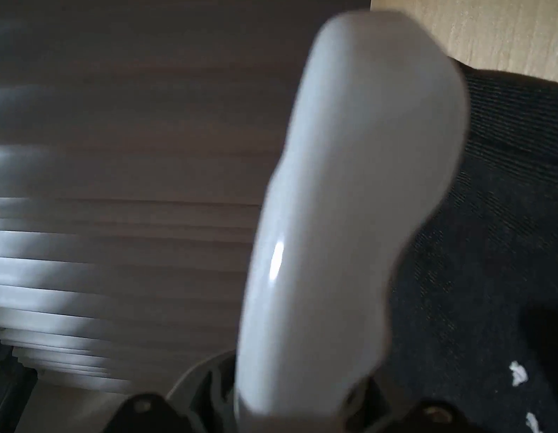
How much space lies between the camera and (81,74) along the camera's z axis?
106.7 centimetres

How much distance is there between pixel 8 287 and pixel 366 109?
2.329 meters

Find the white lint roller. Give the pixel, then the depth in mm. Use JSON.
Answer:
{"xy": [334, 240], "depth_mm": 66}

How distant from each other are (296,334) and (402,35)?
0.205 feet

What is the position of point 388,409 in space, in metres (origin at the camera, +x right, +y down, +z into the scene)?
(0.026, 0.046, 0.075)

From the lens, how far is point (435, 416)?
7.1cm

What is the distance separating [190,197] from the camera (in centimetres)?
130.1

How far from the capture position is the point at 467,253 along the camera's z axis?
0.481 feet

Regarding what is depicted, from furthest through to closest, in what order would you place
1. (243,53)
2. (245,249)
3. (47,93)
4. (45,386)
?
(45,386) → (245,249) → (47,93) → (243,53)

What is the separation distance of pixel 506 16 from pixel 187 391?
171 mm

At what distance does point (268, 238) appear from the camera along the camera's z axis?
7.0 centimetres

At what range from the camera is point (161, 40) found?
3.270 feet

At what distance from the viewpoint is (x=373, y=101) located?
6.2 centimetres

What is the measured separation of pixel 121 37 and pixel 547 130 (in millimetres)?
1172

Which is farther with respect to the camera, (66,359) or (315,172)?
(66,359)

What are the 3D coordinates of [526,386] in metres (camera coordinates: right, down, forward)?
(0.083, 0.056, 0.098)

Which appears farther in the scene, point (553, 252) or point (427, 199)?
point (553, 252)

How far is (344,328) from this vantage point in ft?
0.226
